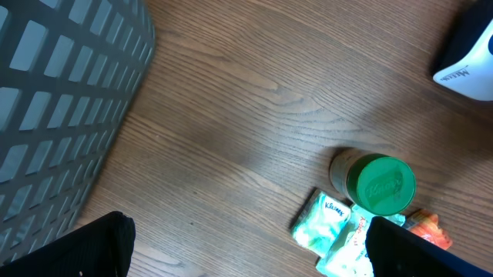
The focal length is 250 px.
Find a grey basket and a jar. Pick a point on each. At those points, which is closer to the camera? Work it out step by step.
Grey basket: at (78, 42), depth ~ 16.1 cm
Jar: at (372, 177), depth ~ 26.5 cm
Depths: 16.1 < 26.5
Closer: grey basket
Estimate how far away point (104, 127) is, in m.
0.263
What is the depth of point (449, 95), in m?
0.346
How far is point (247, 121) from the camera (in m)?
0.342
